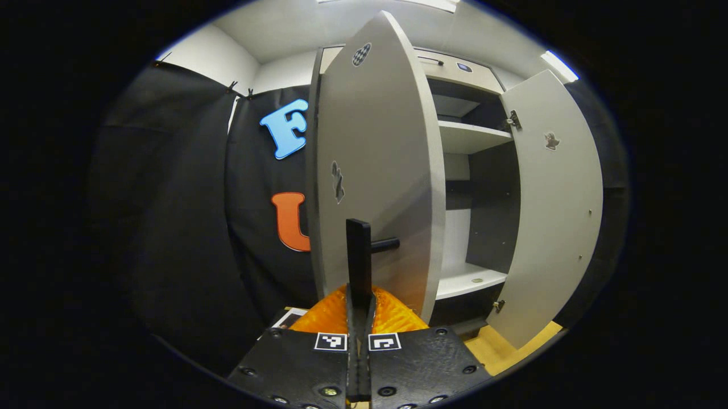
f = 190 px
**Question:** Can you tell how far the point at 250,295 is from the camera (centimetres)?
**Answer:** Looks like 65.3 centimetres.

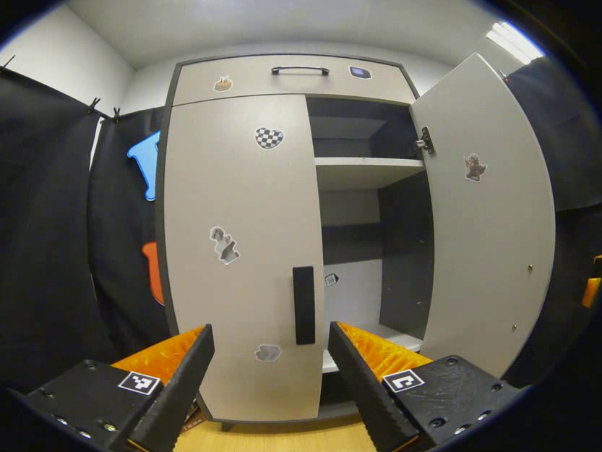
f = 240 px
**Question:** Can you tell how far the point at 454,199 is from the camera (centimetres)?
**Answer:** Looks like 31.1 centimetres.

